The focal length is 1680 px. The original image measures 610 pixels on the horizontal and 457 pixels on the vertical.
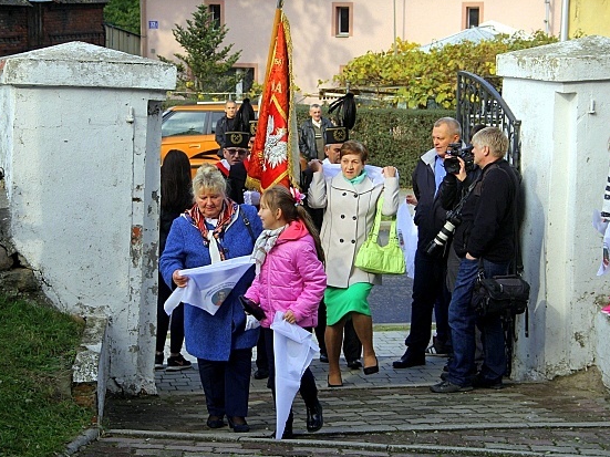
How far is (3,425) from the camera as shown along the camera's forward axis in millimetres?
8400

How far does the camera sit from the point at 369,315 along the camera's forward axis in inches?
497

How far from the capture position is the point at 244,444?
9333mm

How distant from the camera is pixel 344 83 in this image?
44531 mm

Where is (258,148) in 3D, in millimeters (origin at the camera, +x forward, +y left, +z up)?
(13380, 371, 636)

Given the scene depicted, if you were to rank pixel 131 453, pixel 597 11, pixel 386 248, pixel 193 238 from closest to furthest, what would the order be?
pixel 131 453, pixel 193 238, pixel 386 248, pixel 597 11

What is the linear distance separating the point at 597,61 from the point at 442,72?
1080 inches

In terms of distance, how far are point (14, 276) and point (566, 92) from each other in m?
4.00

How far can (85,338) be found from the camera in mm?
10432

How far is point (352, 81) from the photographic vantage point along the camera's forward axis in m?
43.2

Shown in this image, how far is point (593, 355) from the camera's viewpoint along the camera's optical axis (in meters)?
11.9

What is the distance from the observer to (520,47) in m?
42.7

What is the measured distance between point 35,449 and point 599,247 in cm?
520

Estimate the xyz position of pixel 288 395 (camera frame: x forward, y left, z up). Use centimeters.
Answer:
(969, 10, -97)

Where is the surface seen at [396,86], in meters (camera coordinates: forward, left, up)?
(41.19, -2.25, 3.48)

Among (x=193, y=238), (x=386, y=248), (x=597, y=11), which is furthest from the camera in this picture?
(x=597, y=11)

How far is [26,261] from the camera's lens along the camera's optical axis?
36.8 ft

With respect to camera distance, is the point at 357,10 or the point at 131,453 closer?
the point at 131,453

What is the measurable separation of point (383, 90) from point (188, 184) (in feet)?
93.4

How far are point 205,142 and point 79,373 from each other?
2115 cm

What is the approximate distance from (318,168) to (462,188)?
121 centimetres

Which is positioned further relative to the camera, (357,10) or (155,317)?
(357,10)

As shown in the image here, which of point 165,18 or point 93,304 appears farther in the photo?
point 165,18
